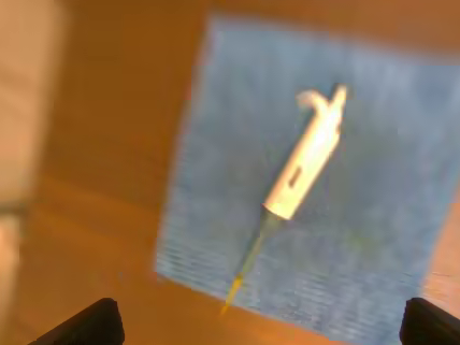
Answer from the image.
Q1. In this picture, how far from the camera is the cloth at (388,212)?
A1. 30.4cm

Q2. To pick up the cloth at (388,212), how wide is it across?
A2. 24.6cm

